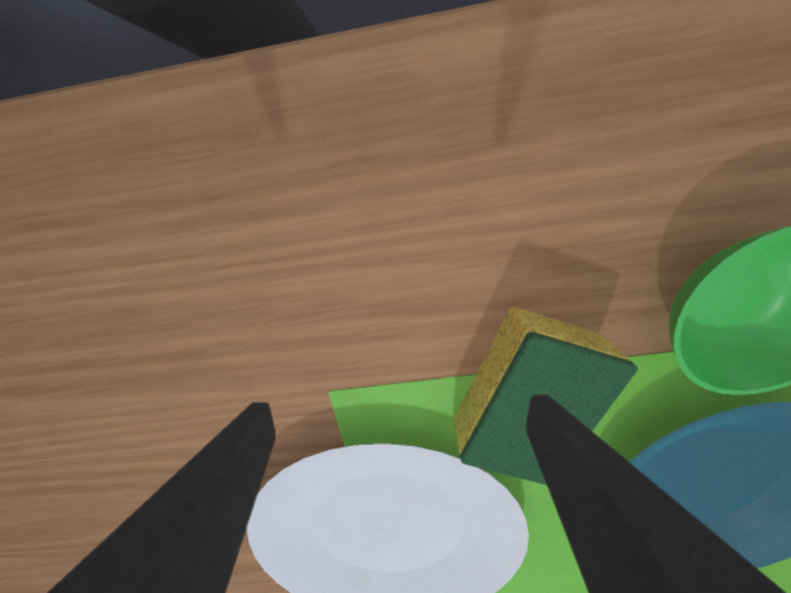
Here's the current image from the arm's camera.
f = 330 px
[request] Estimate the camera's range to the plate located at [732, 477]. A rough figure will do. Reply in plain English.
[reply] From the viewpoint of this photo, the plate located at [732, 477] is 24 cm away.
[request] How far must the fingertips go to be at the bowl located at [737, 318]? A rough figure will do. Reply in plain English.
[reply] The distance separating the bowl located at [737, 318] from the fingertips is 21 cm.
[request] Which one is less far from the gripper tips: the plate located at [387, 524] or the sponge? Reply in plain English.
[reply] Of the plate located at [387, 524] and the sponge, the one closer to the gripper's fingertips is the sponge.
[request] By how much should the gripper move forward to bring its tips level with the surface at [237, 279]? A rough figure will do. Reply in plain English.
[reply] The fingertips would draw even with the surface at [237, 279] after a forward move of 9 cm.
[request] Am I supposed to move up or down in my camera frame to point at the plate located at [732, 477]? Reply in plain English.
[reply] To point straight at the plate located at [732, 477], the robot's hand shifts in its camera picture down.
